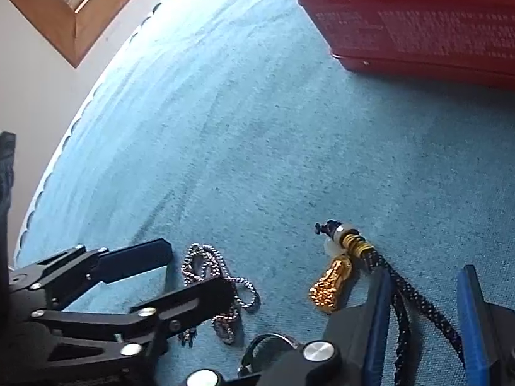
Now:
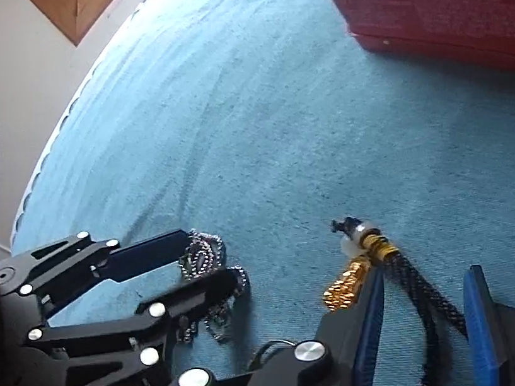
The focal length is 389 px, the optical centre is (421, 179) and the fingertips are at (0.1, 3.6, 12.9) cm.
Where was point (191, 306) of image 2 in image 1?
[184, 310]
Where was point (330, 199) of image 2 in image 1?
[316, 206]
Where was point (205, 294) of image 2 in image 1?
[199, 300]
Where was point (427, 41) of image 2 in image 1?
[400, 61]
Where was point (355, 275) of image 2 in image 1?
[336, 272]
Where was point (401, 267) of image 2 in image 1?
[376, 262]
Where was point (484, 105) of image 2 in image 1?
[452, 117]
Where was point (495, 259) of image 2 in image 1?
[460, 254]
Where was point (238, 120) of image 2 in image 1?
[234, 138]
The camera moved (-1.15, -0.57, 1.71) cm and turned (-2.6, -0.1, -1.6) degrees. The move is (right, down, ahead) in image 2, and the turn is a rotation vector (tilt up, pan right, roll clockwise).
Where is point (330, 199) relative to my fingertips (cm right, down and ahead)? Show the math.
Match in image 1: (316, 206)
Lens distortion: too large to triangulate
Estimated depth: about 17.1 cm
Right of the camera = (x - centre x) * depth / focal length = (330 - 421) * 17.1 / 389 = -4.0 cm
Down from the camera = (y - centre y) * depth / focal length = (199 - 179) * 17.1 / 389 = 0.9 cm
Offset = (right, down, depth) - fingertips = (-4.0, 0.9, 17.1) - (0.1, 3.6, 12.9) = (-4.1, -2.7, 4.2) cm
If I closed now, would that point be between the fingertips? no
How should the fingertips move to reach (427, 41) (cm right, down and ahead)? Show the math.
Match in image 1: (400, 61)
Lens distortion: small
Without the rotation = (400, 61) rotated by (2.6, 0.1, 1.6) degrees = (404, 41)
Parallax in x = 404 - 427 = -23 px
Pixels from centre = 404 - 421 = -17 px
Depth = (focal length * move right - pixels from centre * move ahead) / parallax = (389 * (-1.15) - (-17) * 1.71) / (-23) = (-447.35 - (-29.07)) / (-23) = -418.28 / (-23) = 18.2 cm
Right of the camera: about 0.3 cm
Down from the camera: about -6.8 cm
Offset = (right, down, depth) - fingertips = (0.3, -6.8, 18.2) - (0.1, 3.6, 12.9) = (0.2, -10.4, 5.3) cm
If I closed now, would that point be between the fingertips? no
